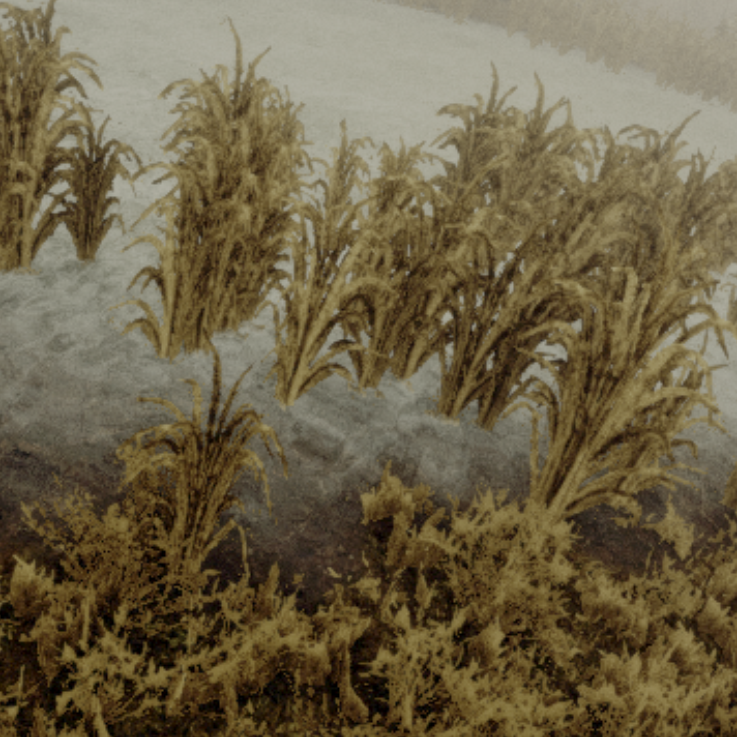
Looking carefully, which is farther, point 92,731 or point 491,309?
point 491,309

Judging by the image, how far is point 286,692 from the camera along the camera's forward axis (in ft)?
10.6

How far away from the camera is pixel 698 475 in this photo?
17.3ft

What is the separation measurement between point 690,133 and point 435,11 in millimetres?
9403

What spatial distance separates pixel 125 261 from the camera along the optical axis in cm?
558

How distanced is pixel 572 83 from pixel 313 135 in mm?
10682

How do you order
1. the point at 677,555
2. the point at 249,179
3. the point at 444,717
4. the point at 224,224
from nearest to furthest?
the point at 444,717
the point at 249,179
the point at 224,224
the point at 677,555

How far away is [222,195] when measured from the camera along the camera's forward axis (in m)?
4.10

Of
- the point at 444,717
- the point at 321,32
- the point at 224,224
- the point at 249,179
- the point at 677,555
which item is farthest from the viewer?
the point at 321,32

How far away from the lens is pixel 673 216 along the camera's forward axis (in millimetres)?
6244

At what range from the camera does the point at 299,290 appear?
3.96 meters

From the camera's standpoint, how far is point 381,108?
1097cm

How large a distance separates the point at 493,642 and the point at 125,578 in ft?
5.71

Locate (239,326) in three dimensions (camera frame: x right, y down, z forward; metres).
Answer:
(-1.02, -0.36, 5.21)

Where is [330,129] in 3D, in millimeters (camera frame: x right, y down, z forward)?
(-576, -3607, 9513)

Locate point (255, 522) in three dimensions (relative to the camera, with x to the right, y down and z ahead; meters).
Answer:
(-0.64, 0.84, 3.90)

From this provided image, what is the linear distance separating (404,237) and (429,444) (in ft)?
4.87

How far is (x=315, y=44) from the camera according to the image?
13279mm

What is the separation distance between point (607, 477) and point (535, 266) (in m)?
1.32

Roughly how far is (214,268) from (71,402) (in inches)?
47.9

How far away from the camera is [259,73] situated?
10737 mm

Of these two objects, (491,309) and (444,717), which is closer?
(444,717)

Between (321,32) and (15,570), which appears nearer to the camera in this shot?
(15,570)
